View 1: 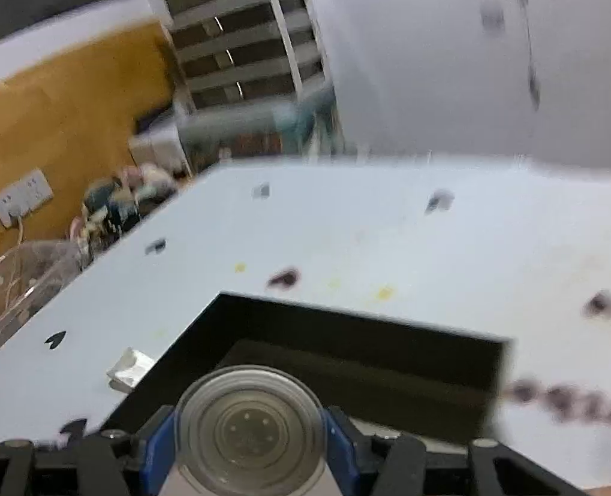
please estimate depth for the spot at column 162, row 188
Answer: 42.8 inches
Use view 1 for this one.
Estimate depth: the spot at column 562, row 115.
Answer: 36.1 inches
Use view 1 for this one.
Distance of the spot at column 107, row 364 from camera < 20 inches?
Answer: yes
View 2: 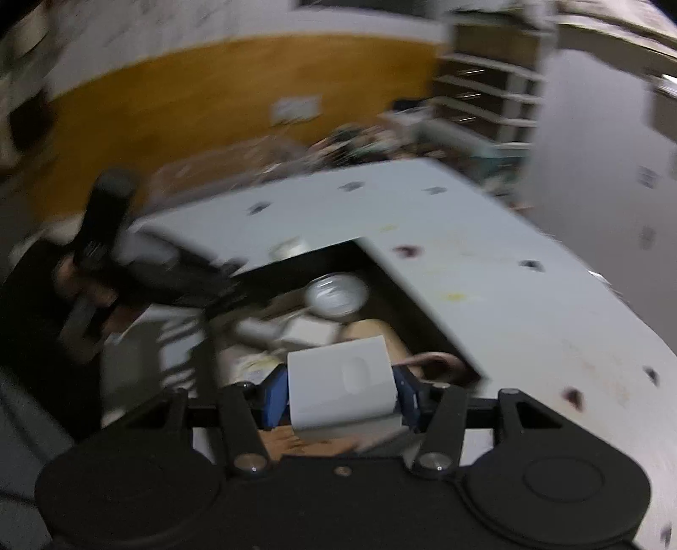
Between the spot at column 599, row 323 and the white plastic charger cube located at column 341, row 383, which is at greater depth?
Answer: the spot at column 599, row 323
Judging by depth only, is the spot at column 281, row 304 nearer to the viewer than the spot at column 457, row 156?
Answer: yes
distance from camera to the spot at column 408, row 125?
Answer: 41.2 inches
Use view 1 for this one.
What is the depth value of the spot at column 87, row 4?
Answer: 45.2 inches
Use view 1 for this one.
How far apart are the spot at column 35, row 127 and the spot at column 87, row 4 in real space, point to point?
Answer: 19.4 inches
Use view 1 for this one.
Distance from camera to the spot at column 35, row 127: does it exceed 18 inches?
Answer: yes
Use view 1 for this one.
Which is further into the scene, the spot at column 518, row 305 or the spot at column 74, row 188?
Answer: the spot at column 74, row 188
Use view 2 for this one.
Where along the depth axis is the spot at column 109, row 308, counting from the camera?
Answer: 8.1 inches
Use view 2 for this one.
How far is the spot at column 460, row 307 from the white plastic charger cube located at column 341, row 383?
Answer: 10.5 inches
